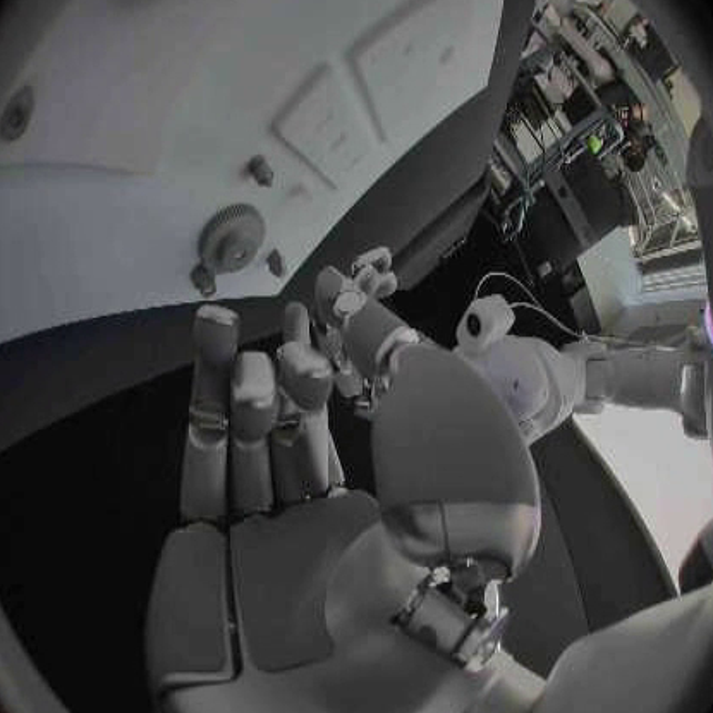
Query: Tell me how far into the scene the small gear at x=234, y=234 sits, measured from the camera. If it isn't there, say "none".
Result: Looking through the camera, the small gear at x=234, y=234 is about 0.161 metres away.
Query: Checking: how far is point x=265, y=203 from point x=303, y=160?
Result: Going straight from point x=265, y=203 to point x=303, y=160 covers 0.045 metres.
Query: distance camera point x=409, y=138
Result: The depth of point x=409, y=138 is 0.223 metres.
